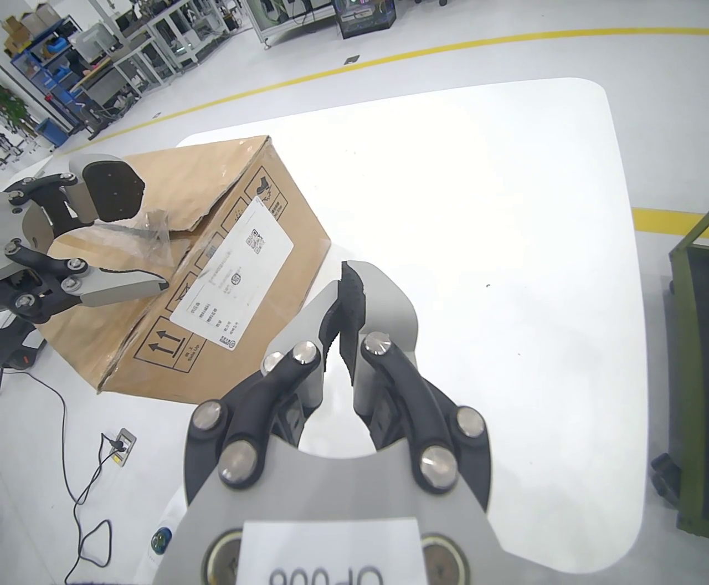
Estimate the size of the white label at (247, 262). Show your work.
True size: about 12.4 cm
Edge pixels: (200, 335), (276, 220)
Size in pixels = sqrt((276 - 200)^2 + (335 - 220)^2) = 138 px
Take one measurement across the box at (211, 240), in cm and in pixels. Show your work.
True size: about 22.9 cm
Edge pixels: (90, 383), (280, 160)
Size in pixels = sqrt((280 - 90)^2 + (383 - 160)^2) = 293 px
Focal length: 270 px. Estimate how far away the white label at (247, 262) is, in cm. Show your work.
Depth = focal length * true size / size in pixels = 270 * 12.4 / 138 = 24.3 cm
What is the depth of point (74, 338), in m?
0.196
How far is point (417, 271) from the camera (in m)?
0.306
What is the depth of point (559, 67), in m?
1.264
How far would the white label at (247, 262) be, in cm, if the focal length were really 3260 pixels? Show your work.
Depth = focal length * true size / size in pixels = 3260 * 12.4 / 138 = 292.9 cm
